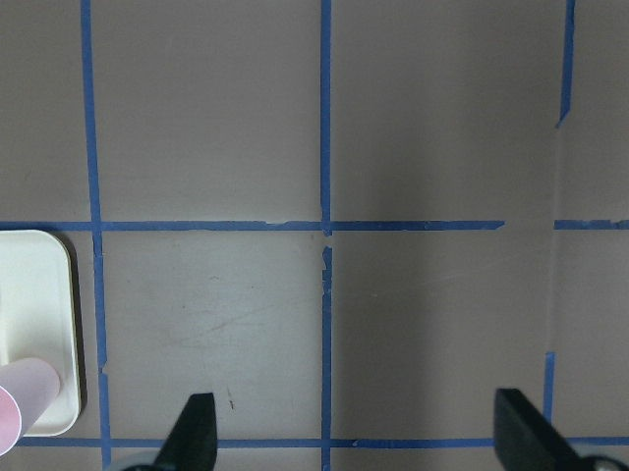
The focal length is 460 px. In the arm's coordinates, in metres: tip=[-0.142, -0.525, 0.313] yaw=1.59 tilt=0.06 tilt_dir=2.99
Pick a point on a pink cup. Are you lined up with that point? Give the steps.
Pink cup: pixel (29, 382)
Where the gripper would land: (328, 274)
Offset right in the image ≈ -0.293 m
Offset up in the image ≈ -0.092 m
Image right, in the arm's axes = (cos(yaw), sin(yaw)) = (cos(1.59), sin(1.59)) = (-0.019, 1.000)
Image up, in the arm's axes = (-sin(yaw), cos(yaw)) = (-1.000, -0.019)
Move = offset right × image right + offset up × image up = -0.293 × (-0.019, 1.000) + (-0.092) × (-1.000, -0.019) = (0.098, -0.291) m
Target = tip + move = (-0.142, -0.525) + (0.098, -0.291) = (-0.044, -0.816) m
Length of the move = √(0.098² + (-0.291)²) = 0.307 m
Lined up (within 0.02 m)? 0.307 ≥ 0.02, so no
